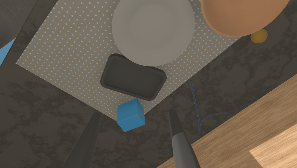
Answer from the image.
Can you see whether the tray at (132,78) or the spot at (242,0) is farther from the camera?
The tray at (132,78).
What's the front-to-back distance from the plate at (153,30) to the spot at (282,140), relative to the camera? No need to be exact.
176 mm.
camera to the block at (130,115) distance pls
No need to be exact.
428 mm.
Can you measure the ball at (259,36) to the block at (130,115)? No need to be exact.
322 mm.
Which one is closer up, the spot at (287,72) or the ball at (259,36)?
The ball at (259,36).
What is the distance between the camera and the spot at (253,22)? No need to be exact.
346 mm.
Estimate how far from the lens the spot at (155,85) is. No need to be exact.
449 mm.
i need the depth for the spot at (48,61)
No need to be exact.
392 mm.
